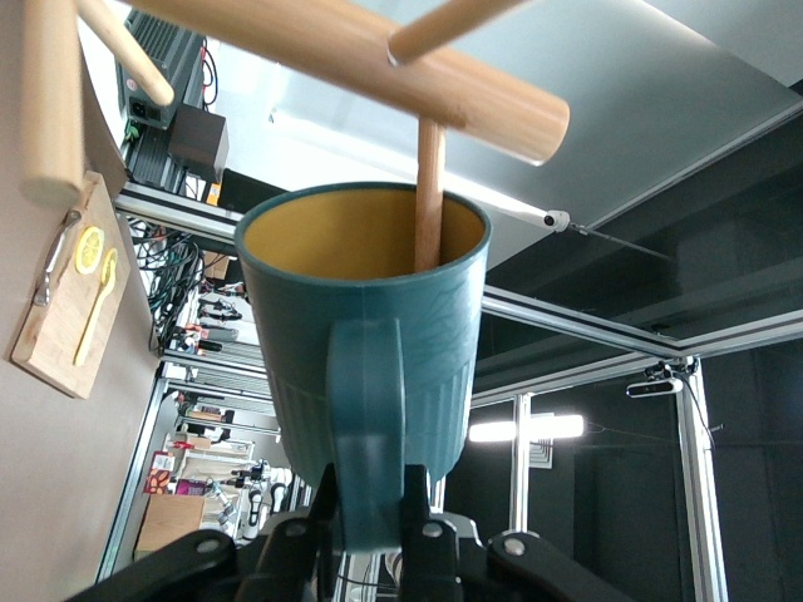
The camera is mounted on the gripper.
<question>Estimate depth: the handle at (365, 414). Answer in inches. Leave out the unit.</question>
<answer>4.2</answer>
<question>How wide is the handle at (365, 414) where the fingers would close on it? Answer in inches. Leave out the unit.</question>
<answer>0.7</answer>
